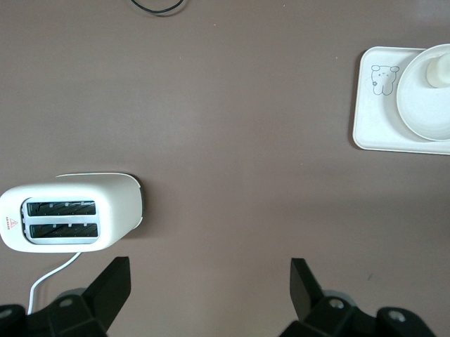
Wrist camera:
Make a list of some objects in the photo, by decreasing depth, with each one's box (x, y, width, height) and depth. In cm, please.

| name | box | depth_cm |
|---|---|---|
| white tray | [353, 47, 97, 107] | 60.1 |
| white plate | [397, 44, 53, 97] | 59.4 |

